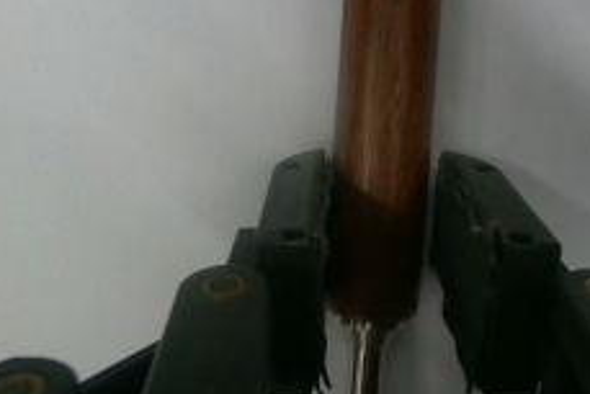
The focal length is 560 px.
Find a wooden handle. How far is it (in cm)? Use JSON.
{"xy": [387, 86], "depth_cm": 8.7}
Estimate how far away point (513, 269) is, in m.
0.072
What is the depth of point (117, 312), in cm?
11.6
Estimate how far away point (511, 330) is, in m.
0.075
